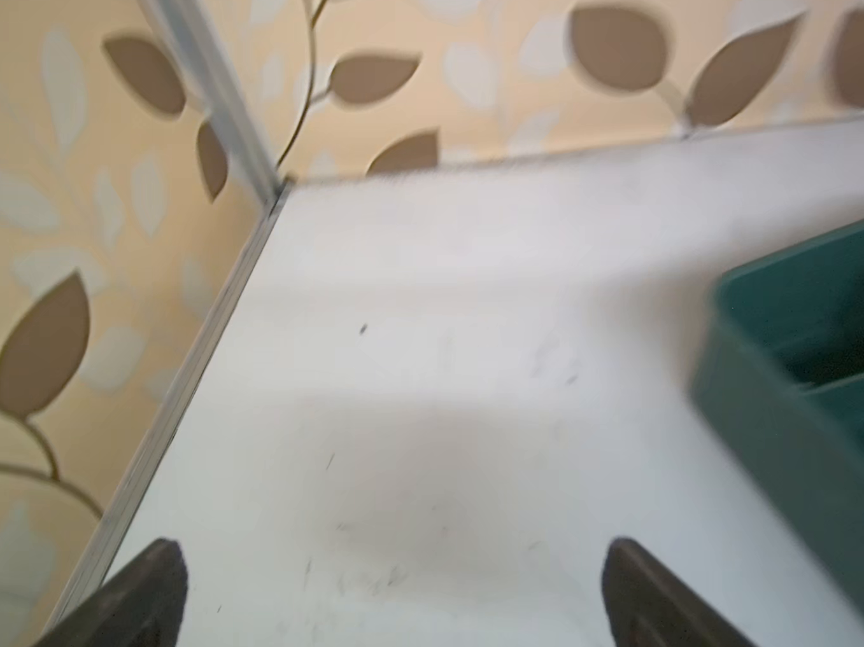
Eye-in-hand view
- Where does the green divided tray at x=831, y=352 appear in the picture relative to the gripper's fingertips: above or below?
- above
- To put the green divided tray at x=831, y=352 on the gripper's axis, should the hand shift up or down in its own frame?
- down
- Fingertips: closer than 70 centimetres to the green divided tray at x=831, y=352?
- yes
